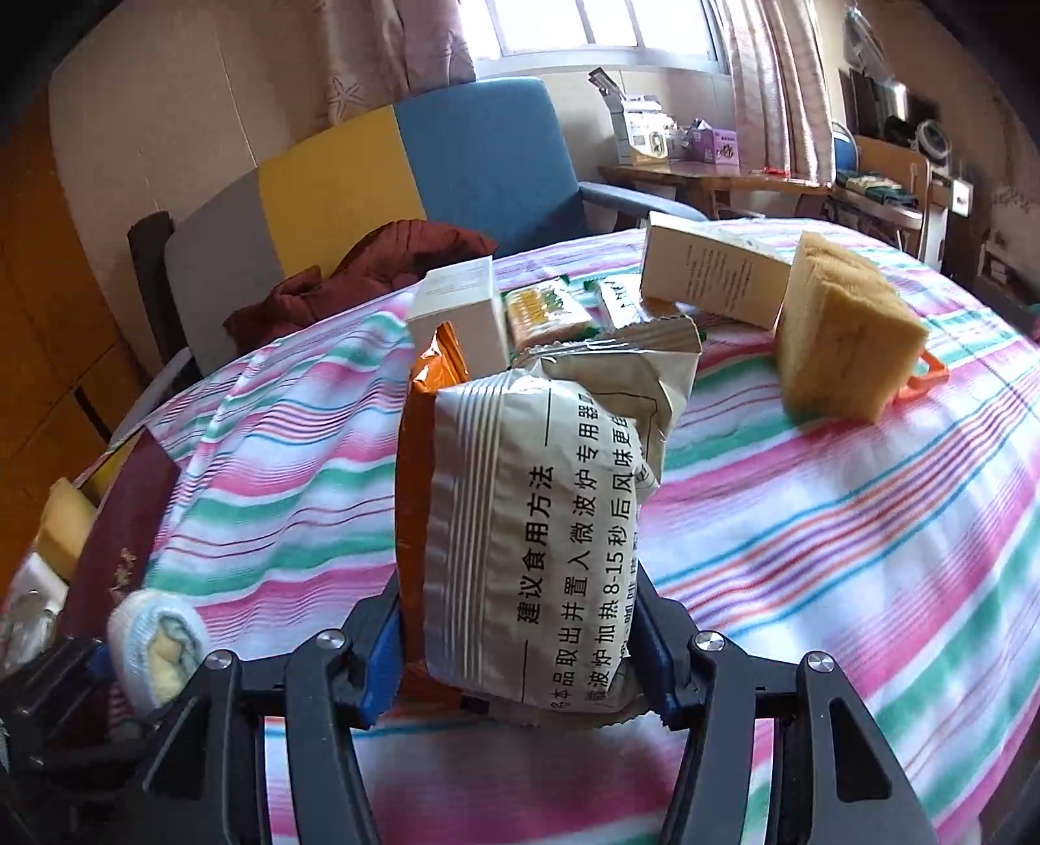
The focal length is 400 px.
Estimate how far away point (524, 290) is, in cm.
28.2
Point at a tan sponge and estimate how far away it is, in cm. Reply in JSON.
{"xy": [850, 341], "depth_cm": 11.9}
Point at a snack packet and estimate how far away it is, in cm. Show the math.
Location: (528, 470)
Edges: (396, 488), (636, 524)
Size in pixels = sqrt((636 - 396)^2 + (524 - 488)^2) = 243 px
True size ≈ 5.1 cm
Distance from the camera = focal length * true size / size in pixels = 400 * 5.1 / 243 = 8.4 cm
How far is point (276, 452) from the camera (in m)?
0.216
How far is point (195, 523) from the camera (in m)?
0.170
